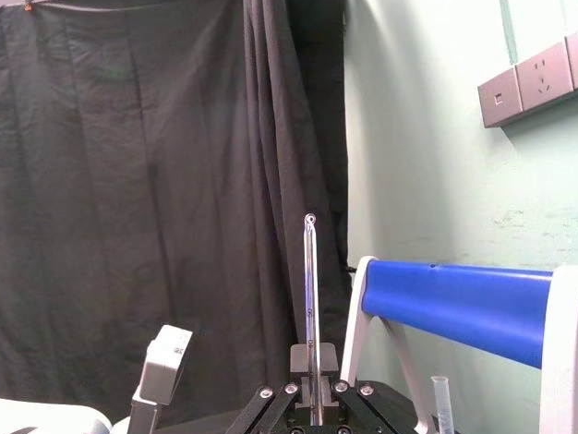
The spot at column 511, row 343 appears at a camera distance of 11 inches.
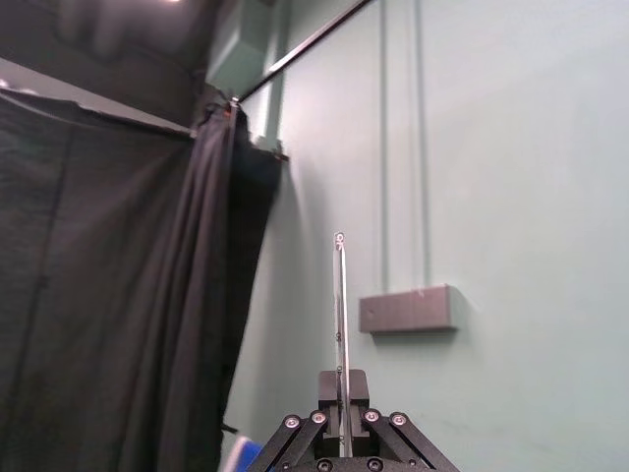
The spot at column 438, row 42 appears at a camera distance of 40 inches.
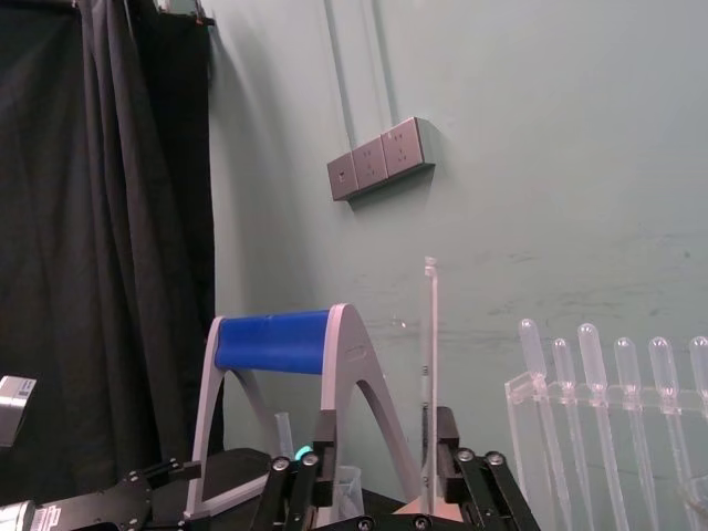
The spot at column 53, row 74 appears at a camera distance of 46 inches.
